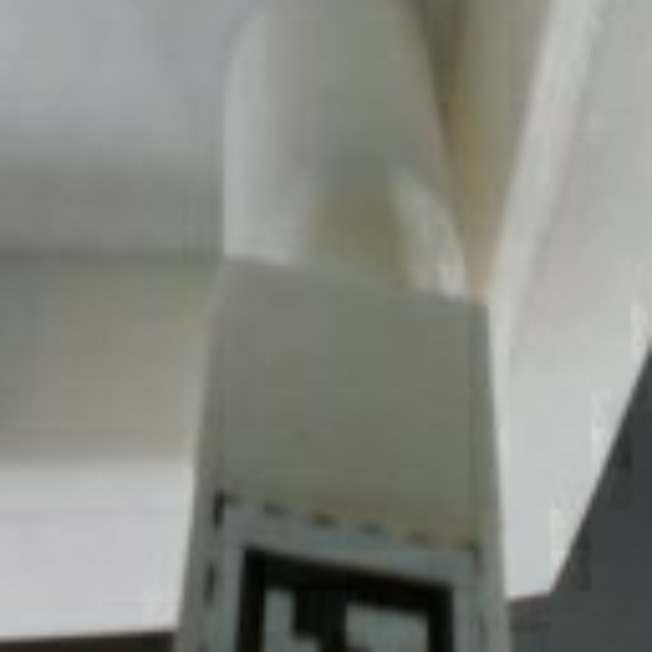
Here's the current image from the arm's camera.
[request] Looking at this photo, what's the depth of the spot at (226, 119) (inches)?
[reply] 4.7in
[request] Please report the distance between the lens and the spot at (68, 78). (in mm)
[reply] 121mm
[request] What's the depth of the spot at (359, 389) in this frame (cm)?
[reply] 8.7cm
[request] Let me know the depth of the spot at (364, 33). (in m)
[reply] 0.110m
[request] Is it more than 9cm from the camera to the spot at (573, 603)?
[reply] Yes
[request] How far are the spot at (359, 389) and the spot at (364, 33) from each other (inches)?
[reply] 1.4in
